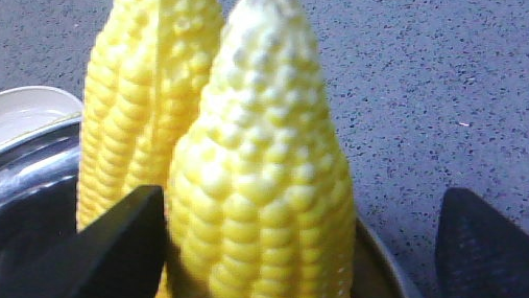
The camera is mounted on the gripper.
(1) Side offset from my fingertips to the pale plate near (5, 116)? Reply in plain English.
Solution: Laterally, the pale plate near (5, 116) lies away from the gripper tips by 23.7 centimetres left.
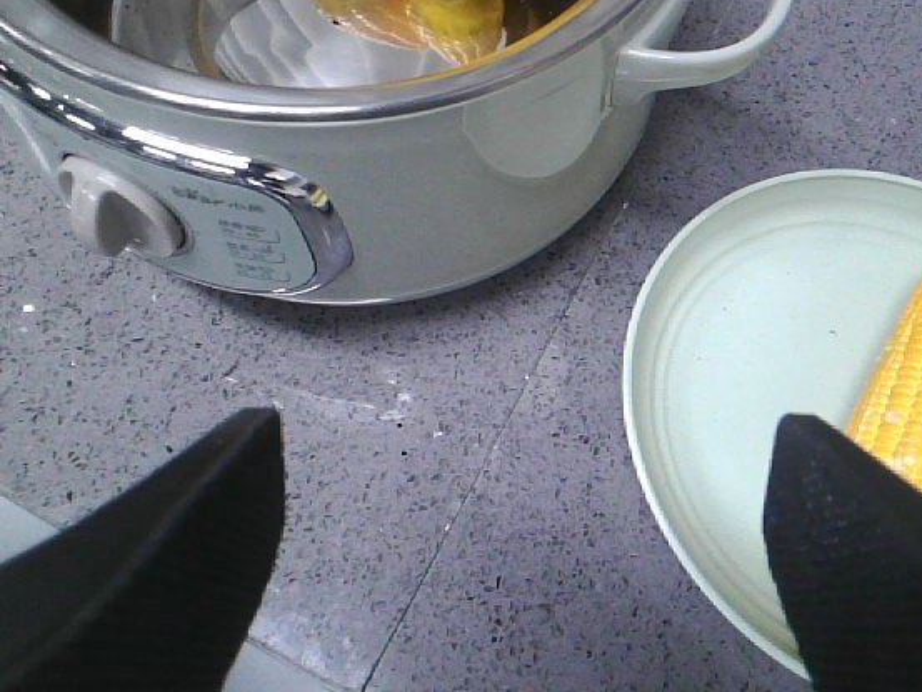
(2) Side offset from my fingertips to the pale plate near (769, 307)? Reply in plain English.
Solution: Laterally, the pale plate near (769, 307) lies away from the gripper tips by 9.7 centimetres right.
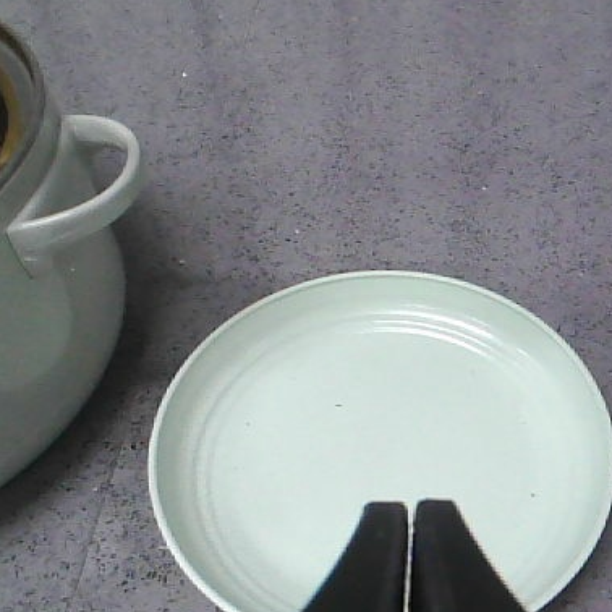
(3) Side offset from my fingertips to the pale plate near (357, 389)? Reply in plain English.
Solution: Laterally, the pale plate near (357, 389) lies away from the gripper tips by 2.5 centimetres left.
